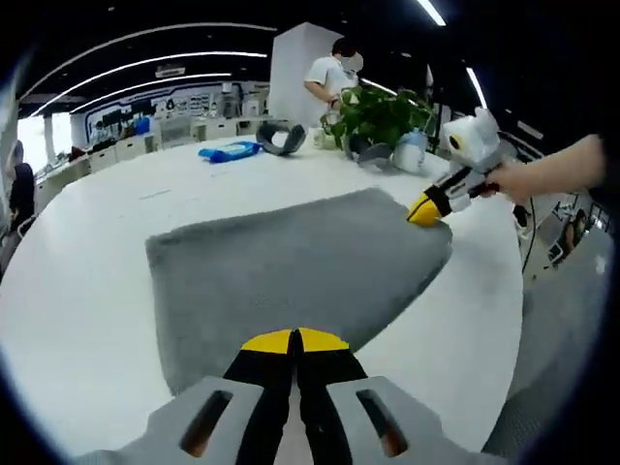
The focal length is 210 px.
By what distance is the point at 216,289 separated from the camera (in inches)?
5.99

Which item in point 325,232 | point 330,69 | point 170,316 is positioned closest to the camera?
point 170,316

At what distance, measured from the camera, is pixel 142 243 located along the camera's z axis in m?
0.203

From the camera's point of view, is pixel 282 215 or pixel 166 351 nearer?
pixel 166 351

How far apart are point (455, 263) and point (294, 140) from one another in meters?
0.508

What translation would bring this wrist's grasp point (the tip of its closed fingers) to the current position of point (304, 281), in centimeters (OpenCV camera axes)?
(0.5, -1.2, 4.4)

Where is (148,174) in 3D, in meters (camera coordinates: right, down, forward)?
(-0.422, -0.168, 0.429)

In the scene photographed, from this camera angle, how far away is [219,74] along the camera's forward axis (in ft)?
13.741

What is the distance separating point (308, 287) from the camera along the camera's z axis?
0.163 metres

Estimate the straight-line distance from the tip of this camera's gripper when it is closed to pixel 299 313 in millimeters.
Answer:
19

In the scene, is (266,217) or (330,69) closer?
(266,217)

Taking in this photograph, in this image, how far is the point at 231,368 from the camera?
0.066 meters

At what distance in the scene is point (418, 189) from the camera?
45.3 centimetres

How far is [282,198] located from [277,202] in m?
0.019

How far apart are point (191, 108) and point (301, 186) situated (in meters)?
6.410

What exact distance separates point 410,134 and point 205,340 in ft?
2.304

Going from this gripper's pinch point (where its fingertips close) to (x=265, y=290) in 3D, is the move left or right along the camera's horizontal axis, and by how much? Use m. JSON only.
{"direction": "left", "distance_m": 0.026}

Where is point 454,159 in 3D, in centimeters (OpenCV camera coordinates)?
(22.3, -11.2, 22.2)

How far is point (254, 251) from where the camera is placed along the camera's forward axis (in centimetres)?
19.4

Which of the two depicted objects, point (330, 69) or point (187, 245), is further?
point (330, 69)

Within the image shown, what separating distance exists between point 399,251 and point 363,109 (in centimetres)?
53.3

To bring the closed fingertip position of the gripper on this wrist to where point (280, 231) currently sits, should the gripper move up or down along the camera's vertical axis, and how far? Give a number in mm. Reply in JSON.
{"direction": "up", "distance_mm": 56}

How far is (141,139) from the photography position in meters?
1.675

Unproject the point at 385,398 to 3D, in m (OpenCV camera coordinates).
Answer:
(0.027, 0.053, 0.047)

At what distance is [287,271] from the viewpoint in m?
0.176

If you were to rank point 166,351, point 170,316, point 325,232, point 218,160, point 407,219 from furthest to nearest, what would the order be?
point 218,160 > point 407,219 > point 325,232 > point 170,316 > point 166,351
